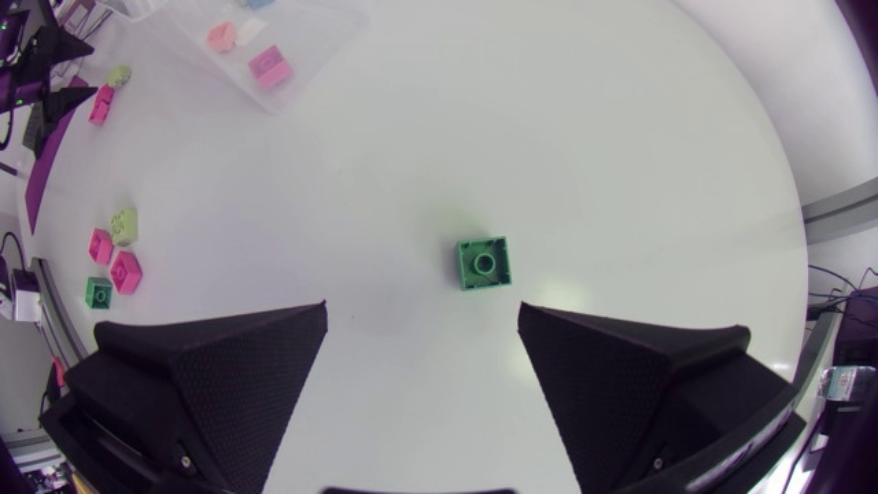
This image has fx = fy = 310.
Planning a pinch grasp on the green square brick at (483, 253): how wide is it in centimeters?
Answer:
Roughly 3.2 cm.
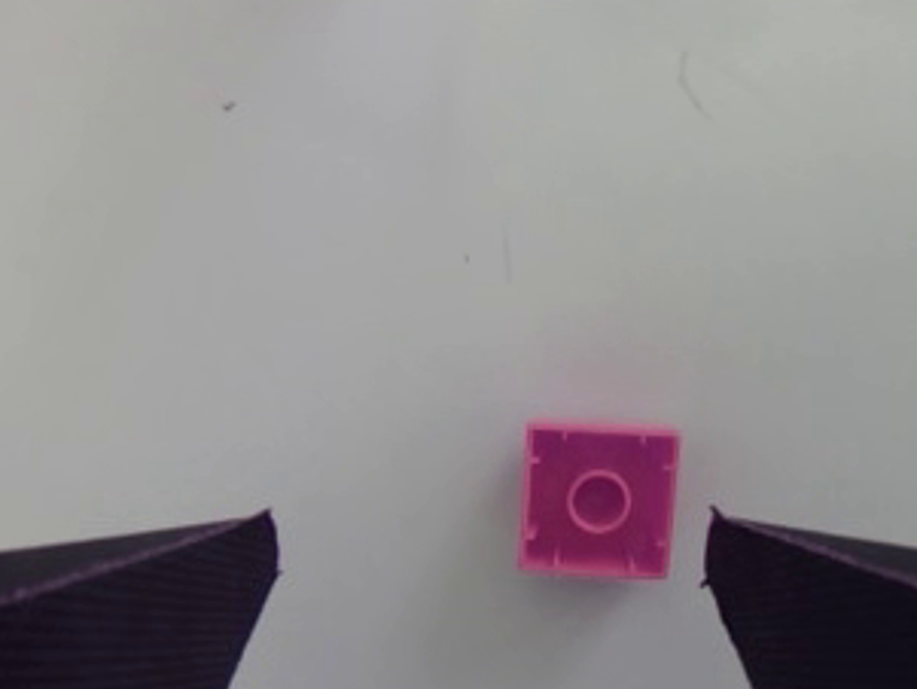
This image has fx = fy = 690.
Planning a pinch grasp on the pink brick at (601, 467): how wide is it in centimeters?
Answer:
Roughly 3.1 cm.
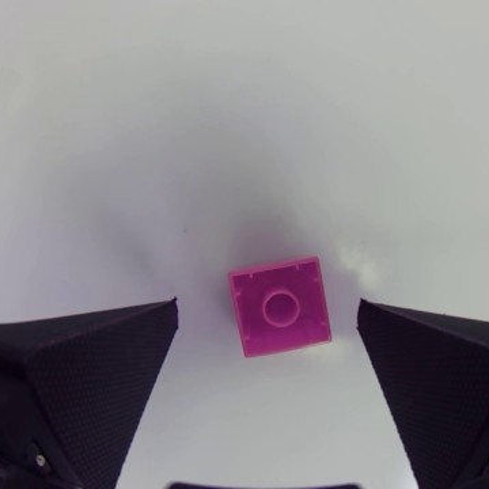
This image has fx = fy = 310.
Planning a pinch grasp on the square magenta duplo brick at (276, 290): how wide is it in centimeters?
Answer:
Roughly 3.1 cm.
